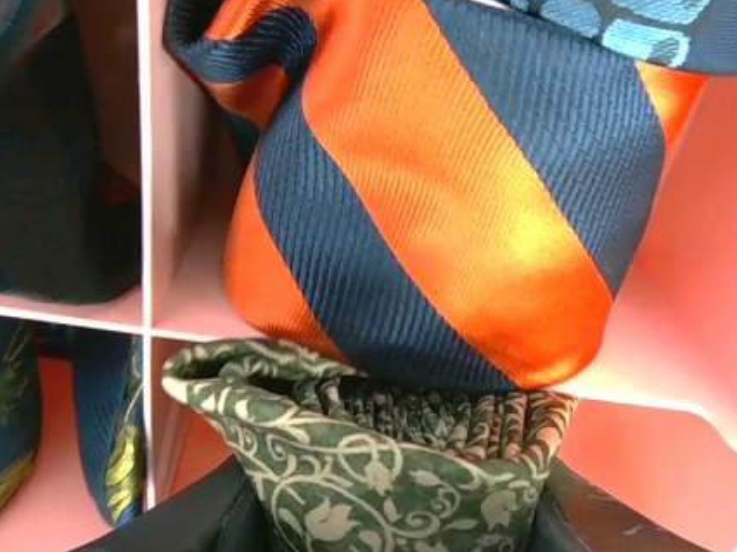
Operator: Give the straight-line distance between the fabric located at column 397, row 492 and the tool tip. Give it in inches.
Robot: approx 2.5 inches
